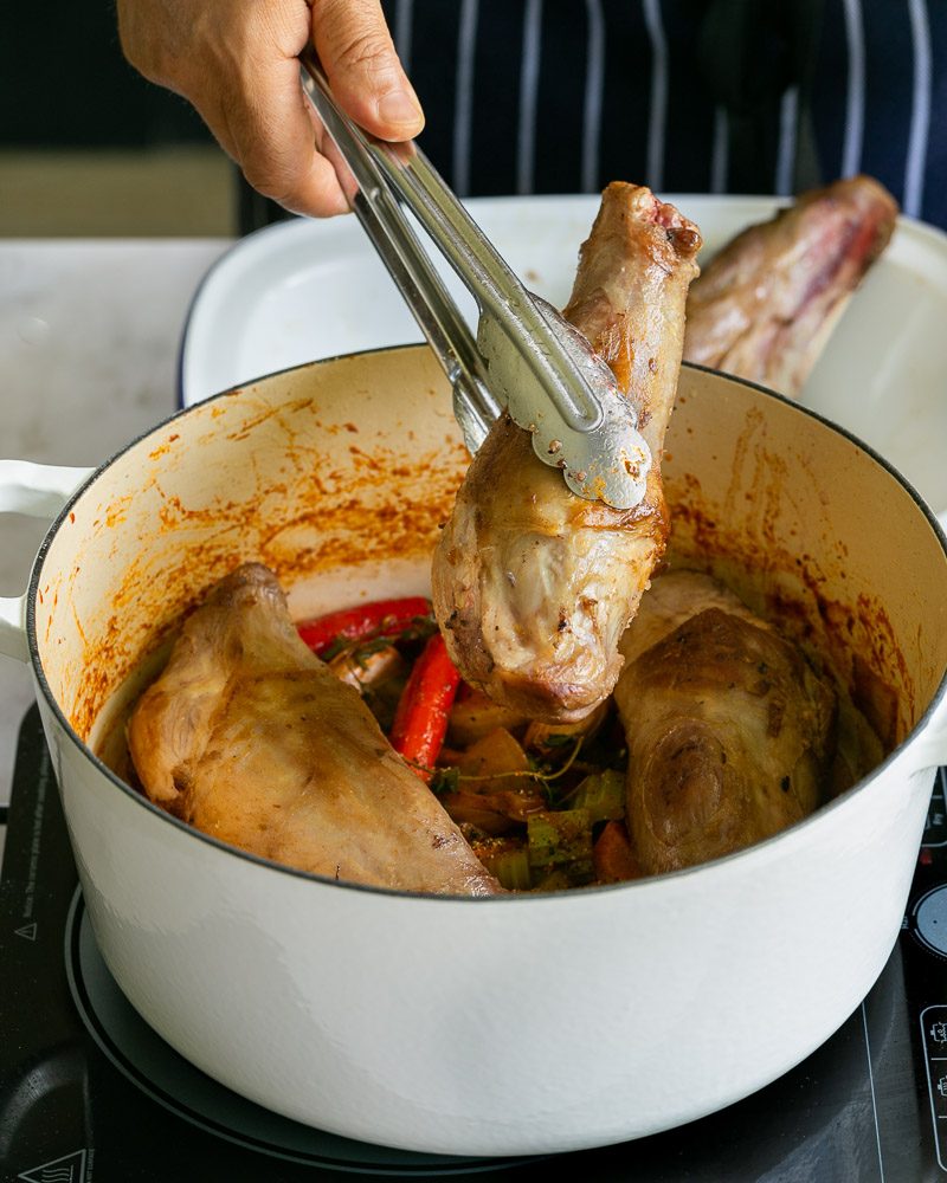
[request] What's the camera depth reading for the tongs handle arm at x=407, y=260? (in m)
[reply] 0.752 m
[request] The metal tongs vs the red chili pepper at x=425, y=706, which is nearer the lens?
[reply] the metal tongs
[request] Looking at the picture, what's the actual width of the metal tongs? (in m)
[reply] 0.033 m
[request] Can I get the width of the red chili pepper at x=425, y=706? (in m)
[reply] 0.019 m
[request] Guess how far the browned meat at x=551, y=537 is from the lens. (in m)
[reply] 0.667 m
